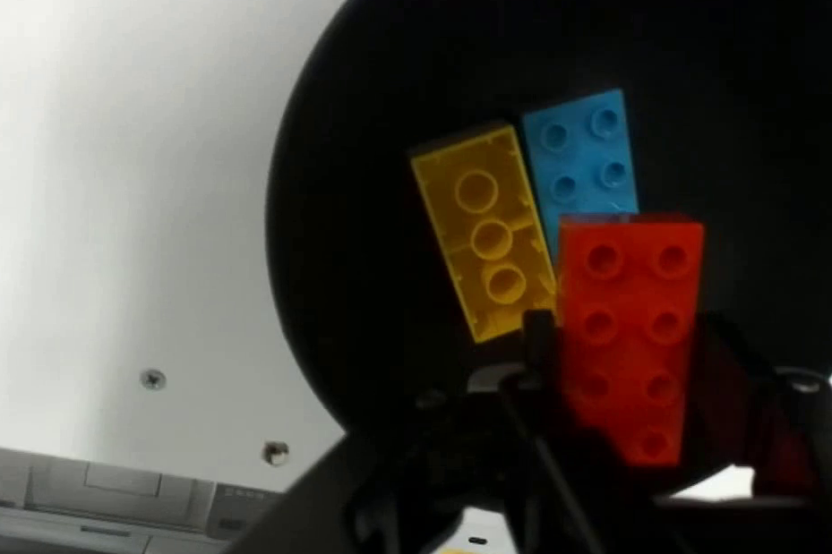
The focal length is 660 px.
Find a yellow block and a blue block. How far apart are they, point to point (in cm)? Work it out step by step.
Yellow block: pixel (485, 235), depth ≈ 20.4 cm
Blue block: pixel (580, 147), depth ≈ 19.3 cm
Offset in the image plane ≈ 3.7 cm
Depth offset = 20.4 - 19.3 = 1.1 cm
Distance = √(offset in the image plane² + depth offset²) = √(3.7² + 1.1²) = 3.9 cm
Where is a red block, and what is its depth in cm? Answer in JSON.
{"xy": [630, 325], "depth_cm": 15.5}
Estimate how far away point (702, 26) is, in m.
0.19
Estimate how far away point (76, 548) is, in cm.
88.5
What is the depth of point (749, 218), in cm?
22.7
